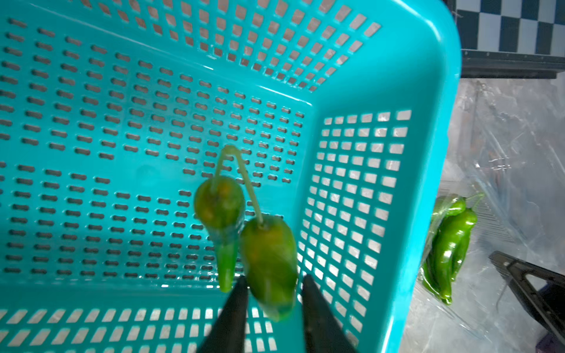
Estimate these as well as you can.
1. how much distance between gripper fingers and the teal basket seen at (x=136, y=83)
roughly 172 mm
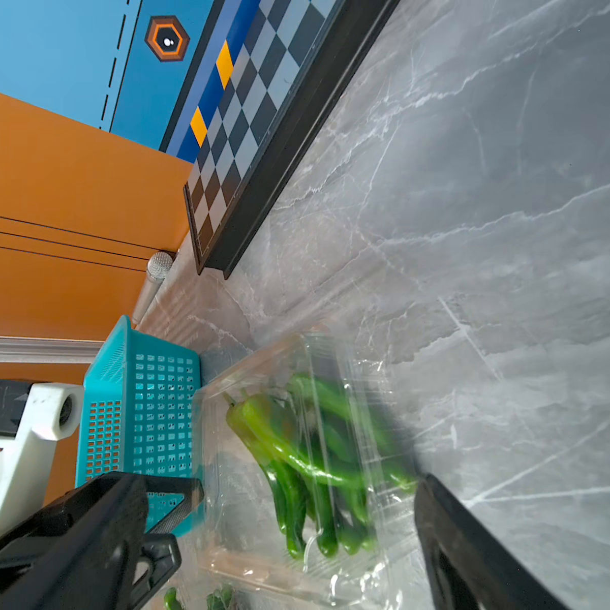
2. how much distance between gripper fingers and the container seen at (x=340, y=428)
roughly 139 mm
